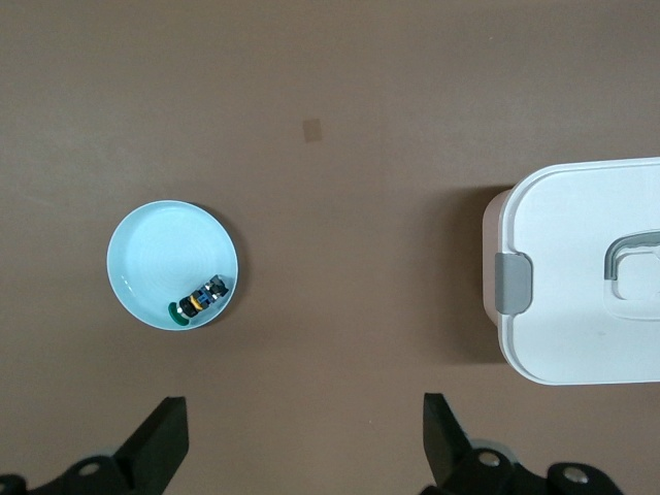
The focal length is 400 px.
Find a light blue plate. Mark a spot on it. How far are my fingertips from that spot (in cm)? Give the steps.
Where the fingertips would meet: pixel (308, 403), depth ≈ 16.4 cm
Light blue plate: pixel (168, 248), depth ≈ 56.9 cm
Ahead = object depth - fingertip depth = 56.9 - 16.4 = 40.5 cm
Right of the fingertips ≈ -22.5 cm
Down from the fingertips ≈ -6.8 cm
Straight-line distance = √(ahead² + right² + down²) = √(40.5² + (-22.5)² + (-6.8)²) = 46.8 cm
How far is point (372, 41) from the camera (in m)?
0.53
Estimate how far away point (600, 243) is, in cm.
40.5
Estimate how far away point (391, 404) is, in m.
0.59
